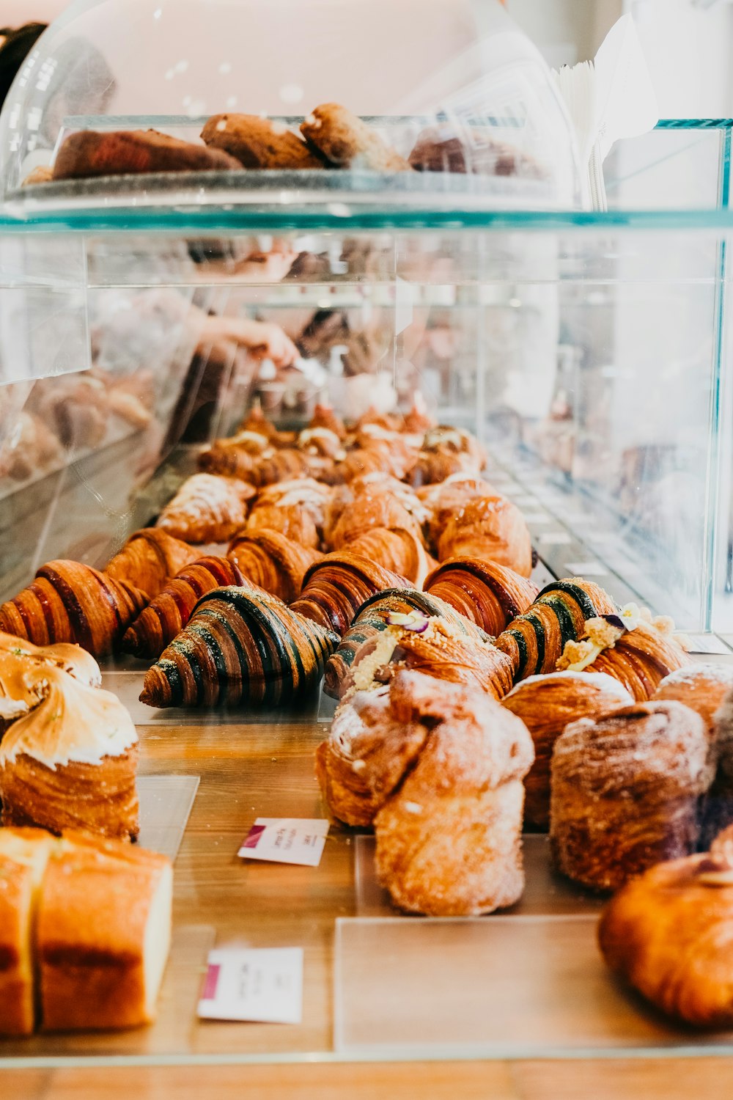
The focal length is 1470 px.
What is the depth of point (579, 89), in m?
0.894
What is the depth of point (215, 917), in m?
0.666
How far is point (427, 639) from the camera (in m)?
0.781
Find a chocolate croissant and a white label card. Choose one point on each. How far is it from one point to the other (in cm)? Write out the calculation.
Chocolate croissant: pixel (239, 653), depth: about 90.8 cm
White label card: pixel (254, 985), depth: about 62.6 cm
Gap in the image plane: about 12.5 cm
Depth gap = 90.8 - 62.6 = 28.2 cm
Distance = sqrt(gap in the image plane^2 + depth gap^2) = sqrt(12.5^2 + 28.2^2) = 30.8 cm
